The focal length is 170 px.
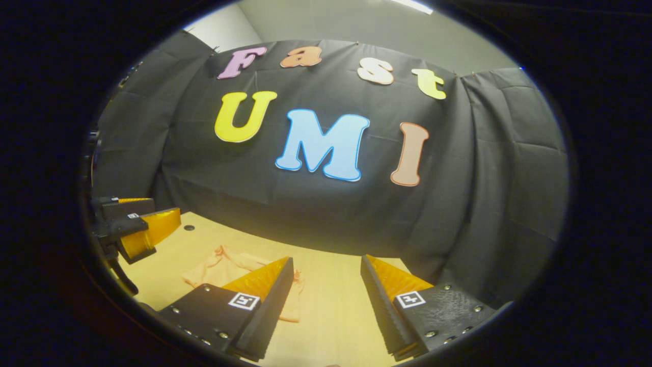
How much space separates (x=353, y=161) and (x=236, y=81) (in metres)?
0.828

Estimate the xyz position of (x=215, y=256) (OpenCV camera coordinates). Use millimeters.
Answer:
(-377, 265, 411)

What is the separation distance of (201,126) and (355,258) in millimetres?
1076

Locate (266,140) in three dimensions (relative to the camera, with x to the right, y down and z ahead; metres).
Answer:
(-0.253, -0.224, 0.625)

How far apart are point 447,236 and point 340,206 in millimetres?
553

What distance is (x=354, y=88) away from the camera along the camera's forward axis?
0.601m

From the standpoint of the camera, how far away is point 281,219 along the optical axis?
64.6 centimetres

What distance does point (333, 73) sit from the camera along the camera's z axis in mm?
598

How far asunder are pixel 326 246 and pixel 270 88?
875mm

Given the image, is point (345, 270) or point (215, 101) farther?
point (215, 101)

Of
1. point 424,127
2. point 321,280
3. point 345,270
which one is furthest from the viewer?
point 424,127

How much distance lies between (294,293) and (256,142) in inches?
25.63

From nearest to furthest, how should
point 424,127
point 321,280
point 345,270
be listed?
point 321,280, point 345,270, point 424,127

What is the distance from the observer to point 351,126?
1.999 ft

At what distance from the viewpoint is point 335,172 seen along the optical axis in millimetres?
626

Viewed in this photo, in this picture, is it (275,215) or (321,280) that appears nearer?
(321,280)

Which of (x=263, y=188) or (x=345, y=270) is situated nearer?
(x=345, y=270)

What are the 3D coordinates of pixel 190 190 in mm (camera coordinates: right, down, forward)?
(-727, 15, 645)

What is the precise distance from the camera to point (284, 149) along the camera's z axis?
0.625m

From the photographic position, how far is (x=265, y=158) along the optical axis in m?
0.630

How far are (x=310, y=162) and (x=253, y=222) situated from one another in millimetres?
383

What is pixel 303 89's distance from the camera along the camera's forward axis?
609 millimetres

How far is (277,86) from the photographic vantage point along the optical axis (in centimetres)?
61.1
